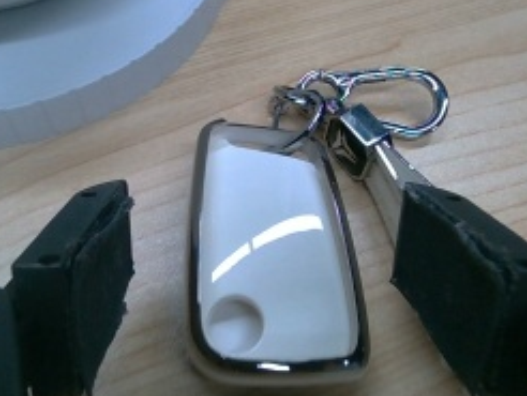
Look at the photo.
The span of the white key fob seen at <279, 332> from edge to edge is 0.039 metres.
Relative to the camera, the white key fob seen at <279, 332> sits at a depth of 0.101 metres.
